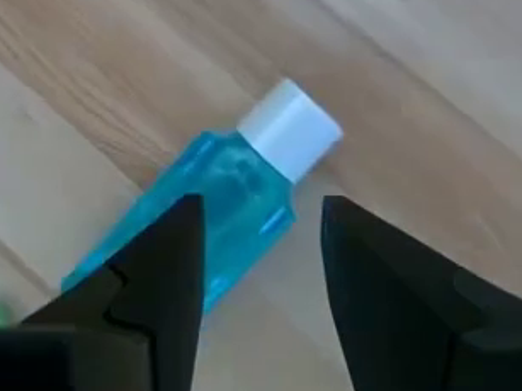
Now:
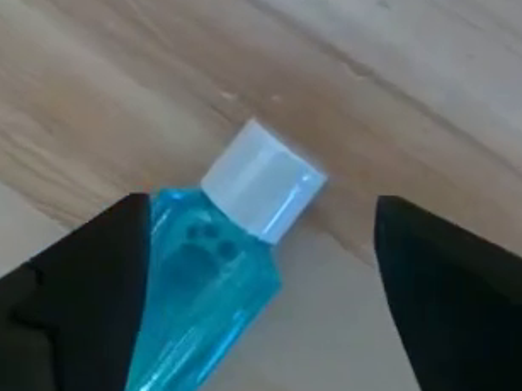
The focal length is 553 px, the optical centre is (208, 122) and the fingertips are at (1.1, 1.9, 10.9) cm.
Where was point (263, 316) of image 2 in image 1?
[280, 244]
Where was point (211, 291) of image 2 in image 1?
[240, 215]
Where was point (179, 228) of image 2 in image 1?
[217, 161]
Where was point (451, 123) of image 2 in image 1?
[451, 103]
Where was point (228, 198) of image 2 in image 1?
[260, 140]
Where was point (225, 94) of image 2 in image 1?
[262, 59]
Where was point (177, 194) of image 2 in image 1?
[217, 135]
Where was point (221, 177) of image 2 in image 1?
[255, 121]
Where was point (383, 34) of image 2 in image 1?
[400, 23]
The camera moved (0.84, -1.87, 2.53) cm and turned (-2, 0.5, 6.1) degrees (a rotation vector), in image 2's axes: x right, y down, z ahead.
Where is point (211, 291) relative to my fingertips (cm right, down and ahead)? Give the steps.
In image 1: (240, 215)
Lens distortion: small
With the camera's turn undone = (240, 215) rotated by (2, -0.5, -6.1) degrees = (244, 192)
Shift in y = 192 - 291 = -99 px
Pixels from centre = 192 - 122 = 70 px
Depth = (focal length * move down - pixels from centre * move ahead) / shift = (553 * (-1.87) - 70 * 2.53) / (-99) = (-1034.11 - 177.1) / (-99) = -1211.21 / (-99) = 12.2 cm
Right of the camera = (x - centre x) * depth / focal length = (211 - 208) * 12.2 / 553 = 0.1 cm
Down from the camera = (y - centre y) * depth / focal length = (291 - 122) * 12.2 / 553 = 3.7 cm
From the fingertips = (right, down, depth) - fingertips = (0.1, 3.7, 12.2) - (1.1, 1.9, 10.9) = (-1.0, 1.8, 1.3) cm
Between the fingers? no
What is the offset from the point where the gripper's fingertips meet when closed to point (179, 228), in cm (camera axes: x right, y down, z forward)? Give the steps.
In image 1: (217, 161)
Lens distortion: small
With the camera's turn undone = (217, 161) rotated by (2, -0.5, -6.1) degrees = (215, 141)
Shift in y = 141 - 228 = -87 px
Pixels from centre = 141 - 122 = 19 px
Depth = (focal length * move down - pixels from centre * move ahead) / shift = (553 * (-1.87) - 19 * 2.53) / (-87) = (-1034.11 - 48.07) / (-87) = -1082.18 / (-87) = 12.4 cm
Right of the camera = (x - centre x) * depth / focal length = (179 - 208) * 12.4 / 553 = -0.7 cm
Down from the camera = (y - centre y) * depth / focal length = (228 - 122) * 12.4 / 553 = 2.4 cm
From the fingertips = (right, down, depth) - fingertips = (-0.7, 2.4, 12.4) - (1.1, 1.9, 10.9) = (-1.8, 0.5, 1.5) cm
Between the fingers? maybe
